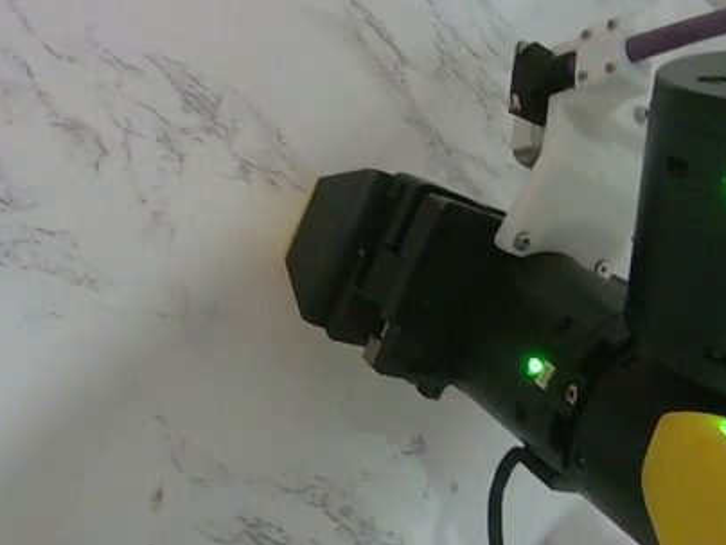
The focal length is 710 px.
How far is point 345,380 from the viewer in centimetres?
30.3

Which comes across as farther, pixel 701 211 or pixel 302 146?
pixel 302 146

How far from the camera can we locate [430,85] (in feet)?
1.264

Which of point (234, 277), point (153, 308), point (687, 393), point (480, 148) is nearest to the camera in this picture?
point (687, 393)

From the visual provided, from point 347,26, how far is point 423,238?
187 mm

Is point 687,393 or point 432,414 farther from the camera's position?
point 432,414

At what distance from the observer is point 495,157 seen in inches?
15.67

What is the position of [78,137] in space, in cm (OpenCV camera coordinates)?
(-11.1, -5.3, 26.2)

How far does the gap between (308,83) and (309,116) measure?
0.058 ft

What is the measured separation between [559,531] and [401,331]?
7.03 inches

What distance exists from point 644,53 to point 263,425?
186 mm

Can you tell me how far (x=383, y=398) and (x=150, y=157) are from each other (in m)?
0.143

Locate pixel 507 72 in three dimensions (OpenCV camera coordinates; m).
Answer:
(0.086, -0.120, 0.427)

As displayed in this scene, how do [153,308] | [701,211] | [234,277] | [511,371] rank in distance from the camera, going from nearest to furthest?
[701,211], [511,371], [153,308], [234,277]

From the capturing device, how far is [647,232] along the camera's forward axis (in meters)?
0.156

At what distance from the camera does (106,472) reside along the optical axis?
9.33 inches

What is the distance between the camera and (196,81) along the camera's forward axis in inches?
11.79

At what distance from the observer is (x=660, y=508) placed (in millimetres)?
102

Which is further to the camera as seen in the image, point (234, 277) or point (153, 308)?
point (234, 277)

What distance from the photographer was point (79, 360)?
0.241 m

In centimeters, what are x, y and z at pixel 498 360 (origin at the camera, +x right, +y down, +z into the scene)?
(3.9, 2.5, 21.4)

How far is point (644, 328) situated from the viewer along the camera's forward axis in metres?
0.162

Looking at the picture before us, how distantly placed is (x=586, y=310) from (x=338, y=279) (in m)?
0.084
